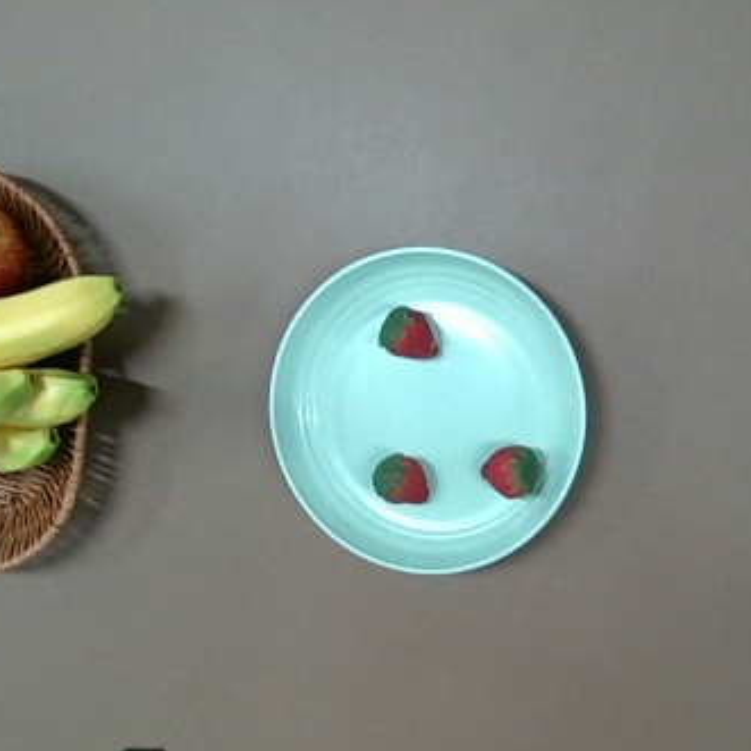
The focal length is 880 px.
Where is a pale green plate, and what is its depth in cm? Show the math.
Pixel: (352, 407)
Edges: (427, 248), (427, 572)
Size in pixels = 572 − 248 = 324 px
Actual size ≈ 19.7 cm
Depth = focal length × actual size / size in pixels = 880 × 19.7 / 324 = 53.5 cm
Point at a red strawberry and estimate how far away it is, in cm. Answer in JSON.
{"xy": [409, 334], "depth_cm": 51.8}
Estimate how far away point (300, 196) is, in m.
0.549
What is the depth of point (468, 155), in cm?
52.2
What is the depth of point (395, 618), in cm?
58.7
